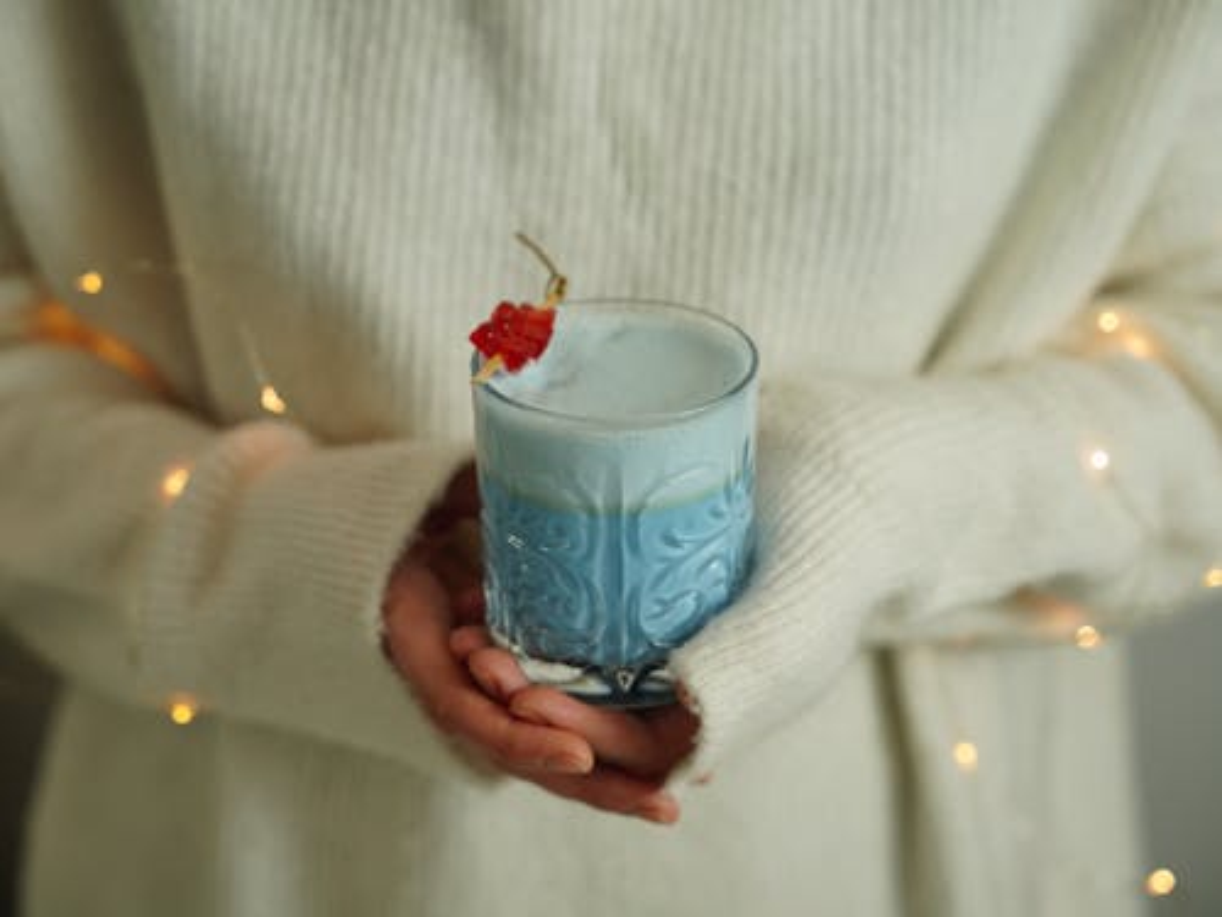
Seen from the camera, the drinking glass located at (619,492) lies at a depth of 51.4 centimeters.
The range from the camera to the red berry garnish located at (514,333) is 51.8 centimeters.
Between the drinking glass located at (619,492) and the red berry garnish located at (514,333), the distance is 5.3 centimeters.
